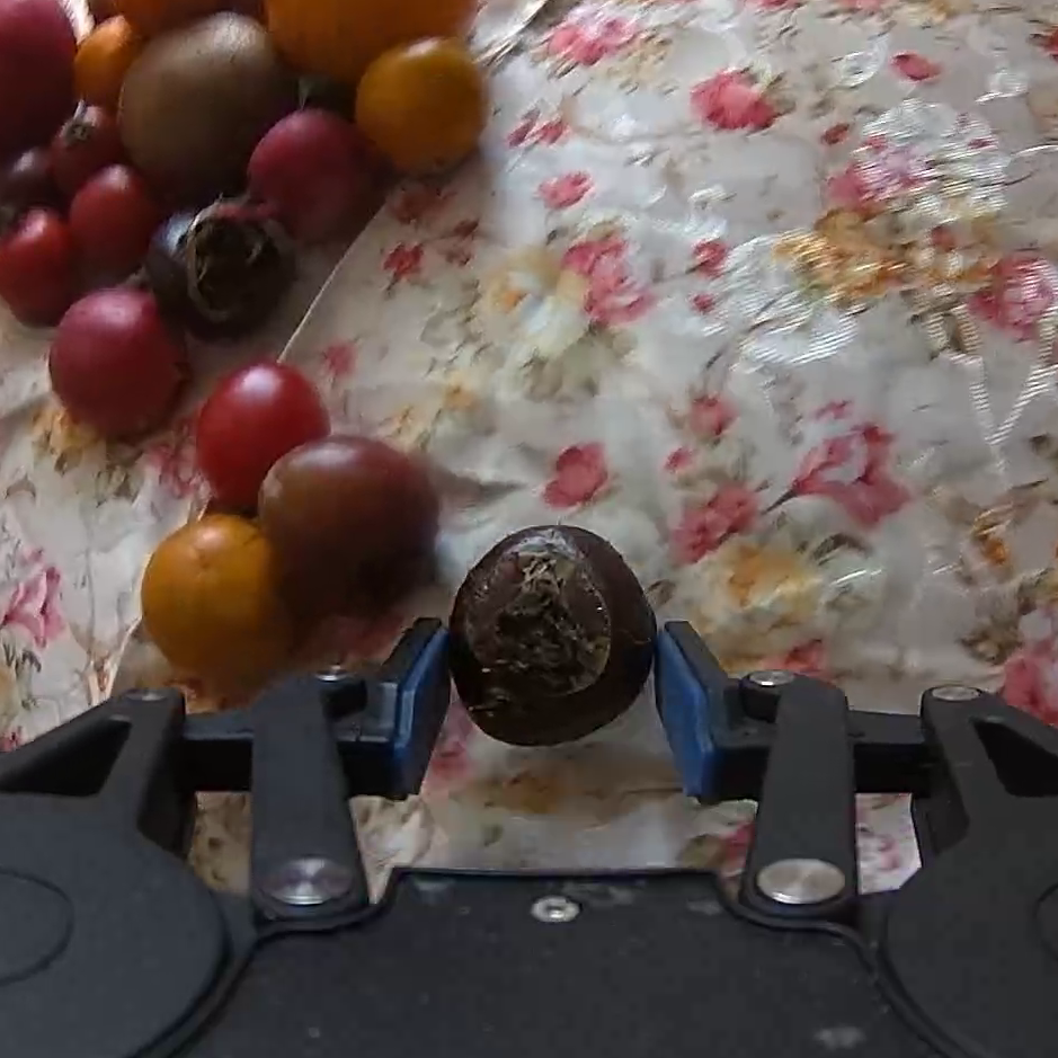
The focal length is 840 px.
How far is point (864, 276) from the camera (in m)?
0.19
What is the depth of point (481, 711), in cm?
12.9
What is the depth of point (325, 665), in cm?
18.4
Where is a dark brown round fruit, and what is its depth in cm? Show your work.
Location: (545, 638)
Endpoints: (553, 525), (553, 746)
Span in pixels = 746 − 525 = 221 px
Physical span ≈ 3.6 cm
Depth = focal length × physical span ÷ span in pixels = 840 × 3.6 ÷ 221 = 13.7 cm
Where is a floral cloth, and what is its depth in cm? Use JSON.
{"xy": [934, 204], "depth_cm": 19.9}
